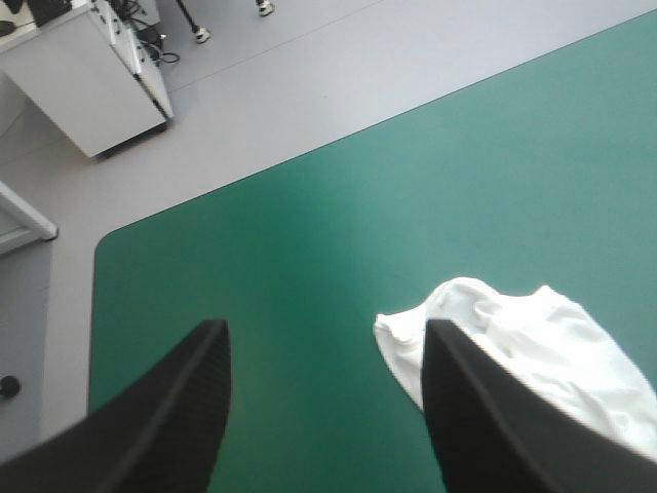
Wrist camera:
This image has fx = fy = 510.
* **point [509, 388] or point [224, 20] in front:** point [509, 388]
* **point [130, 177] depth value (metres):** 2.26
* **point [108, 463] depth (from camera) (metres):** 0.06
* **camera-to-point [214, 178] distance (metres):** 2.10
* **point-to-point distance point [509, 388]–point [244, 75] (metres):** 2.57
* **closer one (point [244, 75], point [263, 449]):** point [263, 449]
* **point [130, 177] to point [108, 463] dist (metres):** 2.36
